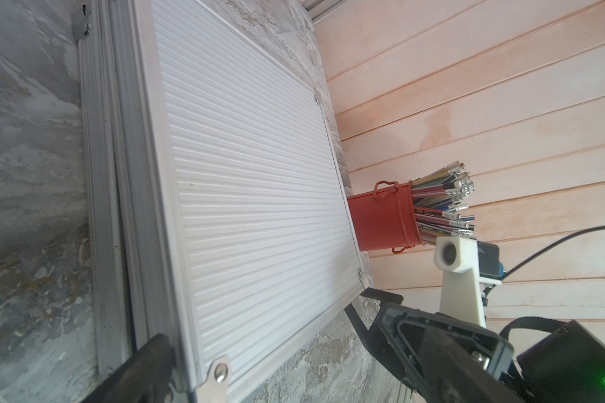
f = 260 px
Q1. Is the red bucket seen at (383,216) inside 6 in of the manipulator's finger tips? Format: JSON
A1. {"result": false}

